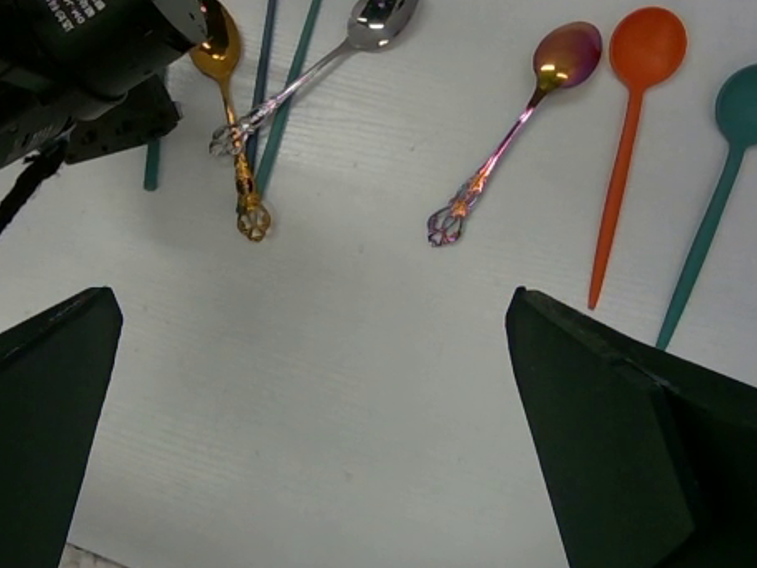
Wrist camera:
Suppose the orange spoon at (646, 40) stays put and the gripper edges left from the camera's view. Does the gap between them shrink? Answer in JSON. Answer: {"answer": "no"}
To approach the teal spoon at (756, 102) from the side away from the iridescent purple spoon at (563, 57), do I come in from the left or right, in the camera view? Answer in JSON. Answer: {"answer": "right"}
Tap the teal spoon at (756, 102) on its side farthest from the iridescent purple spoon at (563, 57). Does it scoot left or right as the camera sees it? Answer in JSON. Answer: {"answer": "left"}
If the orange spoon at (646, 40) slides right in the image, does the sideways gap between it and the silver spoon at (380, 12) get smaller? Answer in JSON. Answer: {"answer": "no"}
